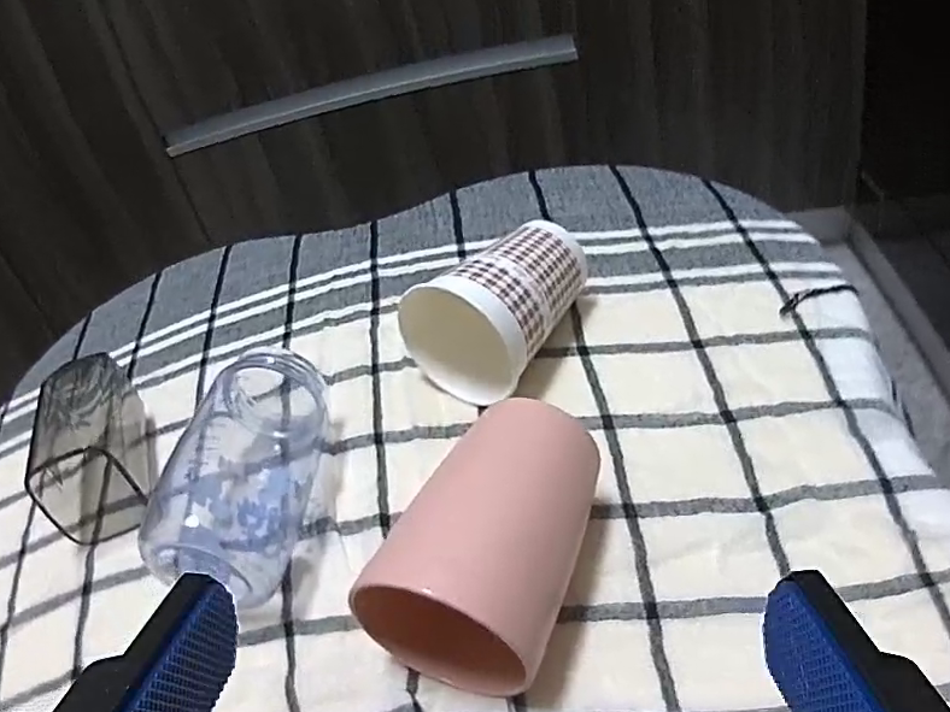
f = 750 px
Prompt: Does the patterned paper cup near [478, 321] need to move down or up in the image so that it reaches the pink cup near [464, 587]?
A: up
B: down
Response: B

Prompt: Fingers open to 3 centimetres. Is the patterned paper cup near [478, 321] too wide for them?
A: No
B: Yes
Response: B

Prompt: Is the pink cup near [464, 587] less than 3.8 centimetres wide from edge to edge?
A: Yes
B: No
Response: B

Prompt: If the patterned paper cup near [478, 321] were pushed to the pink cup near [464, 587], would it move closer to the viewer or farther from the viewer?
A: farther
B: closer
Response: B

